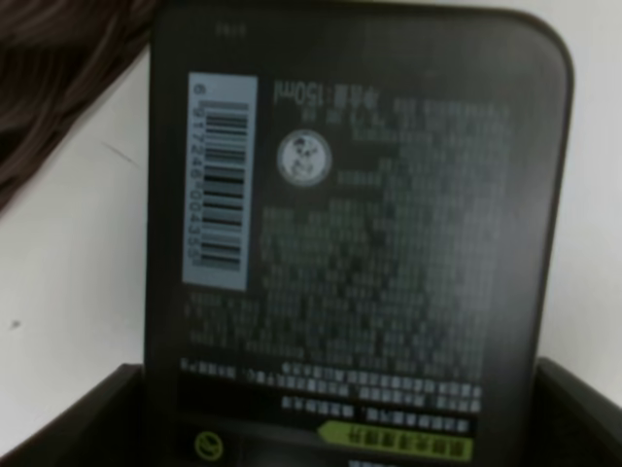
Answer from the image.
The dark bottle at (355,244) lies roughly 1.7 in from the fingertips.
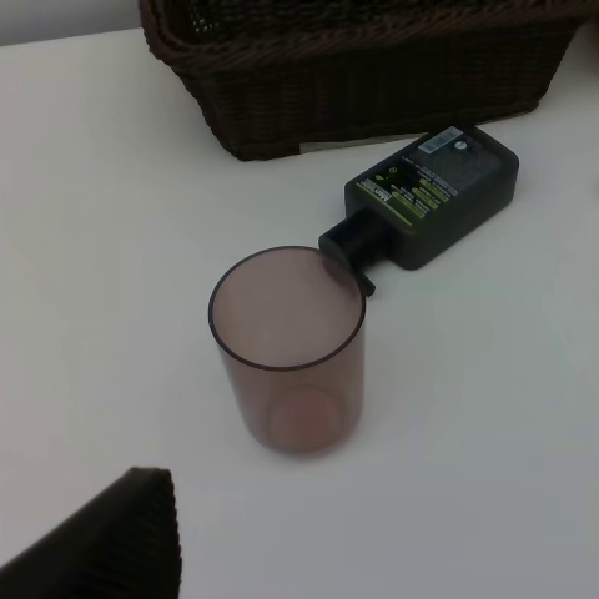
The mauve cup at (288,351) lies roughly 10.8 in from the fingertips.
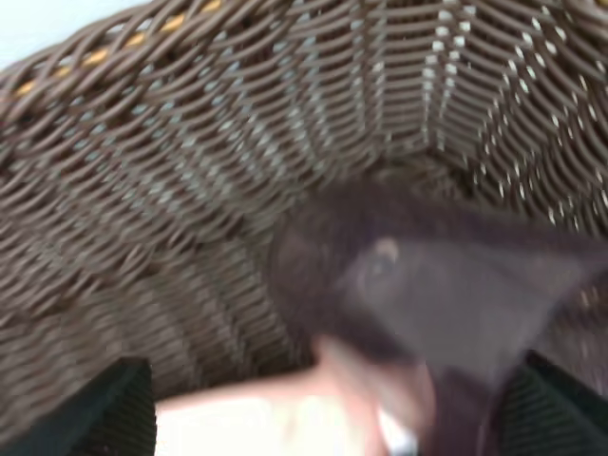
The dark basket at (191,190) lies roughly 4.2 in from the fingertips.
